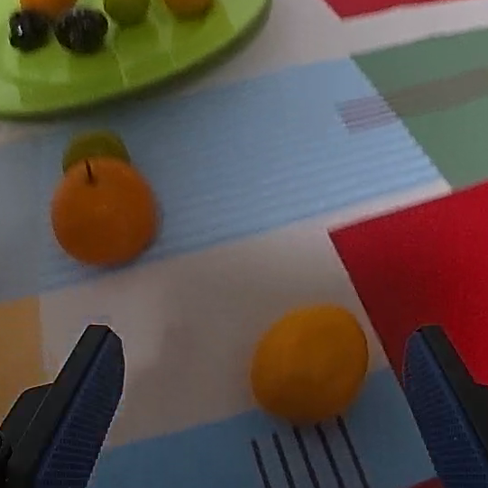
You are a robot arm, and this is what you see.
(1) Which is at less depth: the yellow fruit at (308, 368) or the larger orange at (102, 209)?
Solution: yellow fruit
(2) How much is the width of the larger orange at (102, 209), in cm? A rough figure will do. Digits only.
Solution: 4
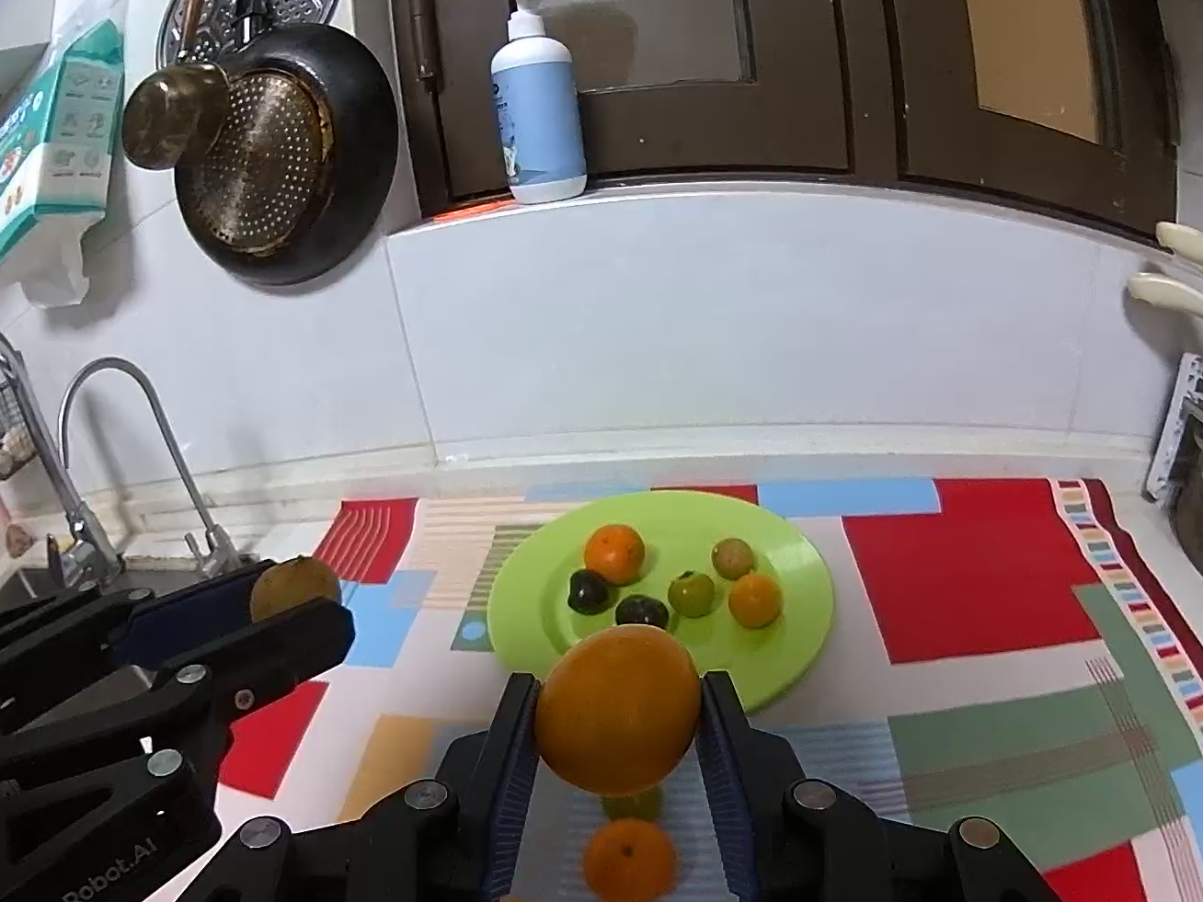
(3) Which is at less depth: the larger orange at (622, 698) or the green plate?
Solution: larger orange
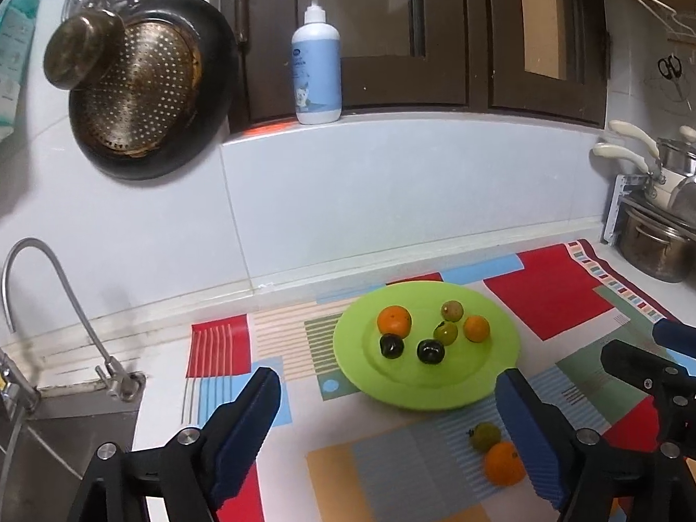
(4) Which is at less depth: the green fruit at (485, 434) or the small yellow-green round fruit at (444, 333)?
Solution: green fruit
